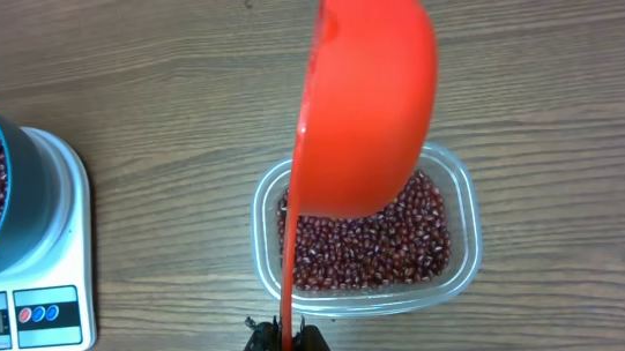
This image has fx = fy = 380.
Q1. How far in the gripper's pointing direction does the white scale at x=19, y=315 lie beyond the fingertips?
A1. About 20.3 cm

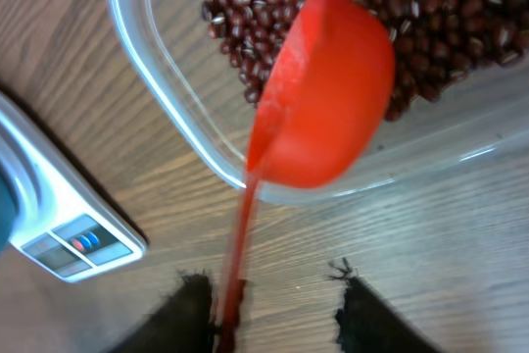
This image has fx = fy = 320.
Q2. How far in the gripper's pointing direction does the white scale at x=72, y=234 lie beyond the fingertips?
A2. About 16.7 cm

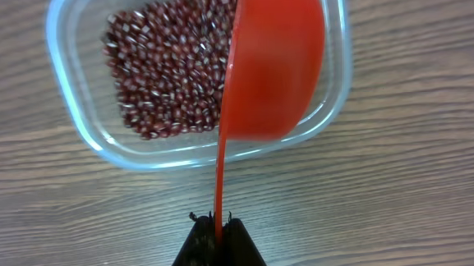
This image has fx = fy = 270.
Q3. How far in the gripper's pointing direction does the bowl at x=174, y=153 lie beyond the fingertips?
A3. About 7.0 cm

